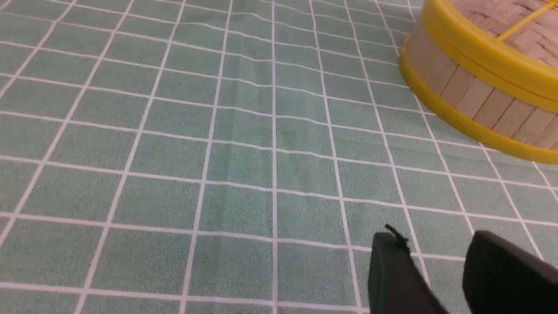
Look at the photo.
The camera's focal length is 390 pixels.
(1) If I'm looking through this camera, how far away is the spot at pixel (x=325, y=15)?
1. 141 millimetres
2. 312 millimetres
3. 209 millimetres
4. 465 millimetres
Solution: 4
(2) If I'm looking through this camera, how far away is the spot at pixel (x=141, y=153)?
1. 527 millimetres
2. 261 millimetres
Solution: 2
(3) If I'm looking through this camera, how far away is the spot at pixel (x=58, y=137)?
1. 1383 millimetres
2. 255 millimetres
3. 787 millimetres
4. 447 millimetres
Solution: 2
(4) If I'm looking through this camera, how far away is the spot at pixel (x=411, y=269)?
1. 90 millimetres
2. 186 millimetres
Solution: 1
(5) If I'm looking through this camera, how far away is the spot at pixel (x=34, y=156)?
1. 241 millimetres
2. 156 millimetres
Solution: 1
(6) If I'm looking through this camera, how far away is the spot at pixel (x=381, y=68)?
1. 1794 millimetres
2. 410 millimetres
3. 858 millimetres
Solution: 2
(7) Looking at this photo, what's the depth of the spot at pixel (x=202, y=99)?
1. 73 millimetres
2. 192 millimetres
3. 118 millimetres
4. 313 millimetres
Solution: 4
(8) Between the spot at pixel (x=381, y=68) and the spot at pixel (x=325, y=15), what's the distance?
1. 106 millimetres
2. 189 millimetres
3. 336 millimetres
Solution: 1
